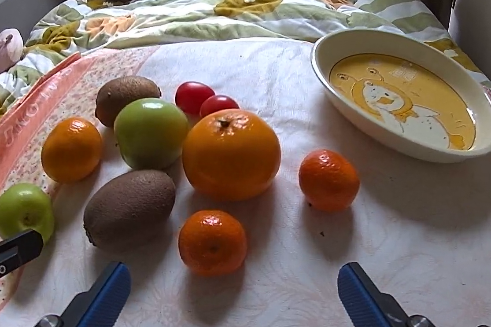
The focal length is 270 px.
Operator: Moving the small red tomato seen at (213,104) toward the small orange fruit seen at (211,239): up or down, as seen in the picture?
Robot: Down
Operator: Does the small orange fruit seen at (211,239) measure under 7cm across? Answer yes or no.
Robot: Yes
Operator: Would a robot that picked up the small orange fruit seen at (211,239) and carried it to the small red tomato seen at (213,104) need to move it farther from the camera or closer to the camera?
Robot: Farther
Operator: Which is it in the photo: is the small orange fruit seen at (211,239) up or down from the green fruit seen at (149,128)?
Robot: Down
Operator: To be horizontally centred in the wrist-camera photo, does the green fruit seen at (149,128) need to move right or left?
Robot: Right
